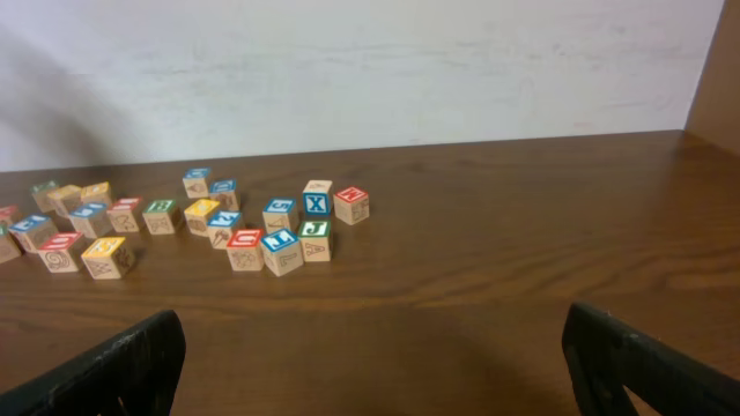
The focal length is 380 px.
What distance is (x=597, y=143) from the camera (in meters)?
0.577

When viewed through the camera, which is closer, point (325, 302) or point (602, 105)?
point (325, 302)

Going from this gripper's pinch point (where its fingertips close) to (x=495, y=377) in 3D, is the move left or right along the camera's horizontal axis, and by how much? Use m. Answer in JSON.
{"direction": "right", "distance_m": 0.090}

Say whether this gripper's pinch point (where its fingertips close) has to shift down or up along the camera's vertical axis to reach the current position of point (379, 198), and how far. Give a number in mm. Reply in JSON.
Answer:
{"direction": "up", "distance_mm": 45}

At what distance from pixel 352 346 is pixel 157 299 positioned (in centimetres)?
19.4

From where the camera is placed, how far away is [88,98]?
56.3 cm

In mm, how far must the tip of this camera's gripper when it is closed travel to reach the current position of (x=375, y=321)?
223

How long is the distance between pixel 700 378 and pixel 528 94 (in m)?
0.594

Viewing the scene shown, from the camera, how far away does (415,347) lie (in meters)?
0.285

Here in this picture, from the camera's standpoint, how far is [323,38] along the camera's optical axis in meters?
0.532

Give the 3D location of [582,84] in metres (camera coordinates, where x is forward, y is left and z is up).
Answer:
(0.578, -0.335, 0.189)

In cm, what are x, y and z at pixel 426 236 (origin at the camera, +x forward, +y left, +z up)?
(40.5, -6.4, -3.2)

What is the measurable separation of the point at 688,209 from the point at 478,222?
0.772 feet

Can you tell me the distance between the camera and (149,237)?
437 mm

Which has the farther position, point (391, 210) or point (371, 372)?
point (391, 210)

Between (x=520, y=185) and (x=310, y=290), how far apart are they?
0.305 m

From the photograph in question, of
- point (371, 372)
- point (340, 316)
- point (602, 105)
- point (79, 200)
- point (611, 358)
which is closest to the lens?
point (611, 358)

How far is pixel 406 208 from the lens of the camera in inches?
17.93

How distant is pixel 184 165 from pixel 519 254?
51.8 cm

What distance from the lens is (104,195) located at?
1.562 ft

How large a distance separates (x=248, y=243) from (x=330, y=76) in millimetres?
309

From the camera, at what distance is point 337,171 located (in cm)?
55.2

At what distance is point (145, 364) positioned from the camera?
0.077 meters

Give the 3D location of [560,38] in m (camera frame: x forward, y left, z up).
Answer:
(0.542, -0.282, 0.244)

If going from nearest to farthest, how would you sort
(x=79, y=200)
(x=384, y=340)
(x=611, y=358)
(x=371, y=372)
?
(x=611, y=358) < (x=371, y=372) < (x=384, y=340) < (x=79, y=200)

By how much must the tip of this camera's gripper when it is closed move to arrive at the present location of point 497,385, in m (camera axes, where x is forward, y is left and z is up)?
(0.159, -0.090, -0.087)

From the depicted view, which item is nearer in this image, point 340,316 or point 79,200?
point 340,316
